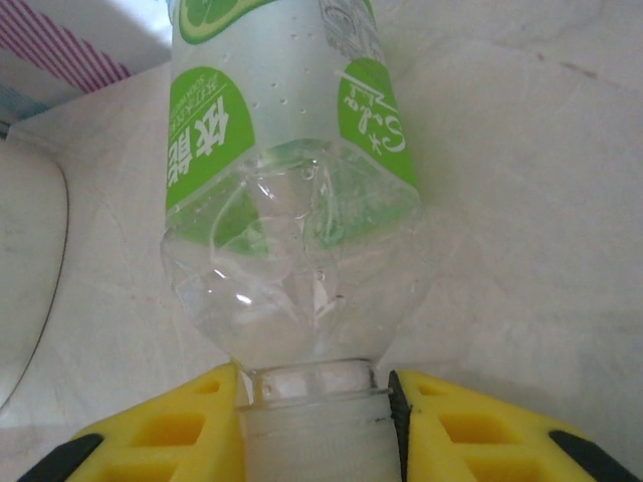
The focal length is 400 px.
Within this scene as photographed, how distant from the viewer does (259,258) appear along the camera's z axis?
0.262 feet

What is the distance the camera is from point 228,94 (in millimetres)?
88

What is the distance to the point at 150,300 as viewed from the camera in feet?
0.635

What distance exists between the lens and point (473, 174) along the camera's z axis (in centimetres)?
11.1

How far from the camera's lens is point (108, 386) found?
7.79 inches

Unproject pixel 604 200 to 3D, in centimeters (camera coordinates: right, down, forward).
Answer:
(6.7, -1.0, 9.0)

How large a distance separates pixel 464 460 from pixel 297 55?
0.082 m

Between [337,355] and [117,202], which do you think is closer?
[337,355]

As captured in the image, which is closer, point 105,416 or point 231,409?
point 231,409

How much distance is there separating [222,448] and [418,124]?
4.18 inches

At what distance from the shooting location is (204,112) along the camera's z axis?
0.301 ft

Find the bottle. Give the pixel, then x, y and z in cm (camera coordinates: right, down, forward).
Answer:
(291, 202), at (-0.5, -0.8, 8.0)

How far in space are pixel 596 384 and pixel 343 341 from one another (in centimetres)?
5.6

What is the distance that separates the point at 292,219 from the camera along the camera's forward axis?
79mm

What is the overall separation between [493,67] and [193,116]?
87mm

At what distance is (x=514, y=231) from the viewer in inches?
3.96

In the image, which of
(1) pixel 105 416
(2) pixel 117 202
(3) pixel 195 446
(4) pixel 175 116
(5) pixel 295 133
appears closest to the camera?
(3) pixel 195 446

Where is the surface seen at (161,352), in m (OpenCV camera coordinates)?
(-0.070, 0.050, 0.177)
